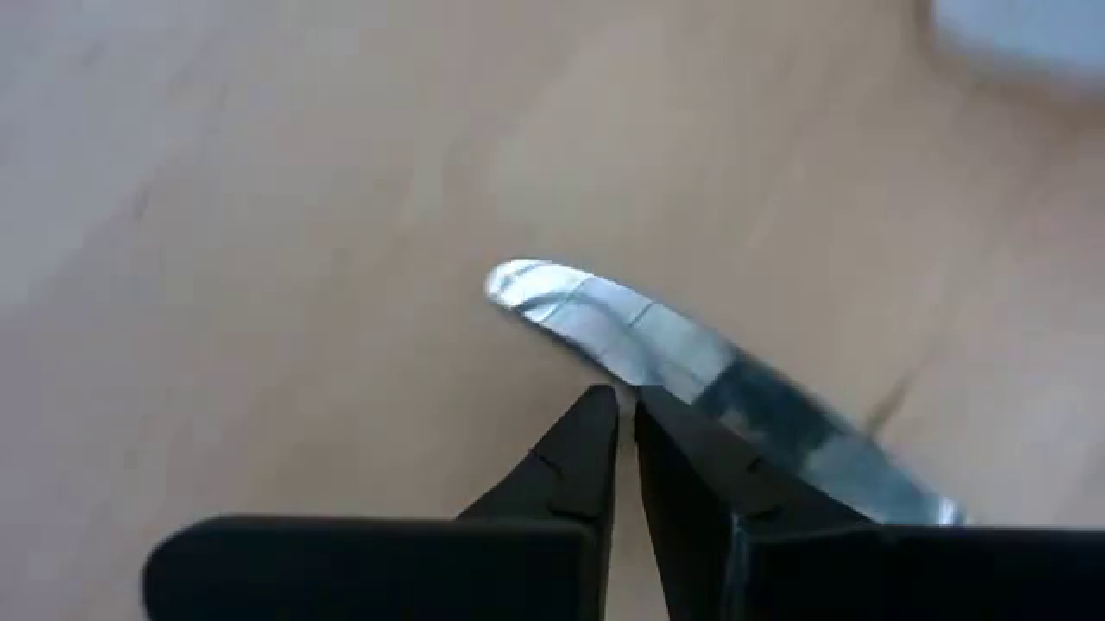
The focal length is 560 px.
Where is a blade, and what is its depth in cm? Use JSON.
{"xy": [634, 337], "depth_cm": 11.4}
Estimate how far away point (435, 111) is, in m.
0.12
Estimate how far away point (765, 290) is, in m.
0.12
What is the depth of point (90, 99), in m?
0.11
